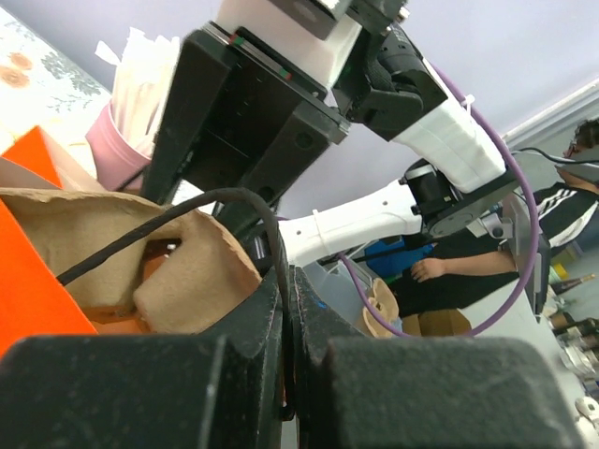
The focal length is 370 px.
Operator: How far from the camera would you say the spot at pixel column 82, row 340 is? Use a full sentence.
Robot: From the viewpoint of this photo, the spot at pixel column 82, row 340 is 3.3 cm away.
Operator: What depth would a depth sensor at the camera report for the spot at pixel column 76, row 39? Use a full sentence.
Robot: The z-distance from the camera to the spot at pixel column 76, row 39 is 61.0 cm.
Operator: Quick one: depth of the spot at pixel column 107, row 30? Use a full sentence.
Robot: From where the picture was taken, the spot at pixel column 107, row 30 is about 59.8 cm away.
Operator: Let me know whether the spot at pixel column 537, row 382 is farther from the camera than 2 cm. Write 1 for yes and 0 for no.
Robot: 1
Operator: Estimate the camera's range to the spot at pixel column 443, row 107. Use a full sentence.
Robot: Looking through the camera, the spot at pixel column 443, row 107 is about 30.1 cm away.
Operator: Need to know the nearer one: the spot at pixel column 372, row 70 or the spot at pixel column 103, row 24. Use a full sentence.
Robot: Looking at the spot at pixel column 372, row 70 and the spot at pixel column 103, row 24, what sits nearer the lens is the spot at pixel column 372, row 70.
